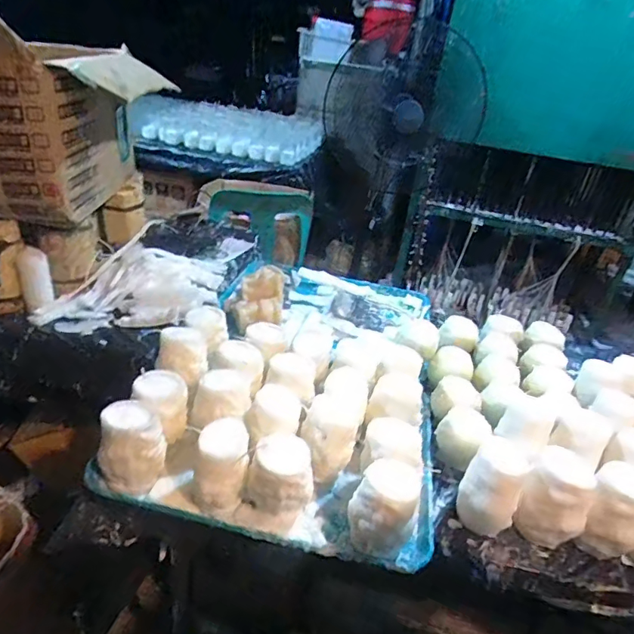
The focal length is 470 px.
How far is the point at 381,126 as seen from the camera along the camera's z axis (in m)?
1.621

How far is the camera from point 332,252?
7.214 ft

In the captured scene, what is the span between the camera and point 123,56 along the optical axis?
39.16 inches

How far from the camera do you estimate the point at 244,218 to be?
161.9 cm

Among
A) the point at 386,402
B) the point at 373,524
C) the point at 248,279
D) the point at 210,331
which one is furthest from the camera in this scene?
the point at 248,279

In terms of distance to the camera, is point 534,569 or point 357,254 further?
point 357,254

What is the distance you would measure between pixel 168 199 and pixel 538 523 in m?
1.927

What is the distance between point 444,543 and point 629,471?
24.6 cm

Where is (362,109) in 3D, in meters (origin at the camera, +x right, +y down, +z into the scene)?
(0.156, -0.717, 1.619)

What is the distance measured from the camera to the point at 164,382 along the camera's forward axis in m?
0.617

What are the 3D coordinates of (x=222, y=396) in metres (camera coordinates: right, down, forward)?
(-0.123, 0.103, 0.614)

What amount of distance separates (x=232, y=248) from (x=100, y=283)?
1.064 ft

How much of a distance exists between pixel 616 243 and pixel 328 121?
154.0 centimetres

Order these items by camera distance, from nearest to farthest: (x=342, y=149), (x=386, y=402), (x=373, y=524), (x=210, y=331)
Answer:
(x=373, y=524) → (x=386, y=402) → (x=210, y=331) → (x=342, y=149)

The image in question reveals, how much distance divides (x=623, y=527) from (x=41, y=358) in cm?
85.8

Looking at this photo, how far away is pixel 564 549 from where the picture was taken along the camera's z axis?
0.594 m

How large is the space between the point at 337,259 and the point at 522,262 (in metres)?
0.877

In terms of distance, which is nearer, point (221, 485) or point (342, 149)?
point (221, 485)

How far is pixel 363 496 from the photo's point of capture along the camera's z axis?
535mm

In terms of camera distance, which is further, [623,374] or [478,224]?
[478,224]

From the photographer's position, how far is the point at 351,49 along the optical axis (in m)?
2.260

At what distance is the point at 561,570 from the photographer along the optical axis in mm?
574

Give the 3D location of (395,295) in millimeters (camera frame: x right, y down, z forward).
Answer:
(180, -49, 1079)
